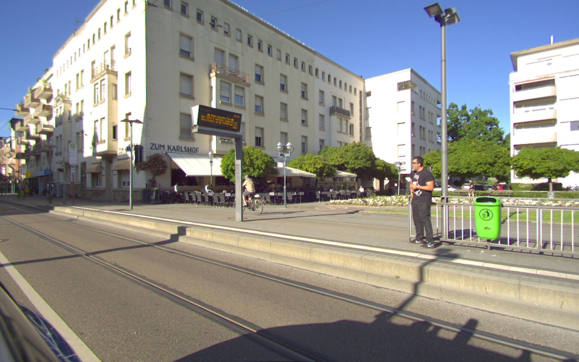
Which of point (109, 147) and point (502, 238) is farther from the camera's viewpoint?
point (109, 147)

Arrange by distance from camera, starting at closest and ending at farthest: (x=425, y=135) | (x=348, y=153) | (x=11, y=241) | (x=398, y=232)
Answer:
1. (x=398, y=232)
2. (x=11, y=241)
3. (x=348, y=153)
4. (x=425, y=135)

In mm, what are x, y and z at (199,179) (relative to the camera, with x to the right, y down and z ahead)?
(-7668, -43, 27025)

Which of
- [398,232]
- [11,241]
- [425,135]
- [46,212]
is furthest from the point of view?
[425,135]

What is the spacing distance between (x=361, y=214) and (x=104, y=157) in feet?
82.0

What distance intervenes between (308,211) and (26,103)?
196 feet

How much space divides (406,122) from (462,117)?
112 feet

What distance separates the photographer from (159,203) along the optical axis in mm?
21356

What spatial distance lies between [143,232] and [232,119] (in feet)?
14.4

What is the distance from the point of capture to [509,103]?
40.6 meters

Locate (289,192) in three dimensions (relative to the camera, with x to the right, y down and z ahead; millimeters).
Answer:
(385, 1002, 24229)

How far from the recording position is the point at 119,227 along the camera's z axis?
10563 mm

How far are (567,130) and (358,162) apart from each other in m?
27.2

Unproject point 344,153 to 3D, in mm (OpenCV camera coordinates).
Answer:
(6764, -2985, 34247)

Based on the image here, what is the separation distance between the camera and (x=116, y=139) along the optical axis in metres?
26.4

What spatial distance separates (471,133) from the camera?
6420 cm

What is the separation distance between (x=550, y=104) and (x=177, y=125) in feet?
147

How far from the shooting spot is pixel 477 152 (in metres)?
29.8

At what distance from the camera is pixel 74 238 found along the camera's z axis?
8.74m

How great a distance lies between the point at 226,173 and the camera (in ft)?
72.4

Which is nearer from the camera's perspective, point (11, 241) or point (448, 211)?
point (448, 211)

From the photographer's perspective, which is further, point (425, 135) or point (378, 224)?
point (425, 135)

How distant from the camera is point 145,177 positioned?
2276cm
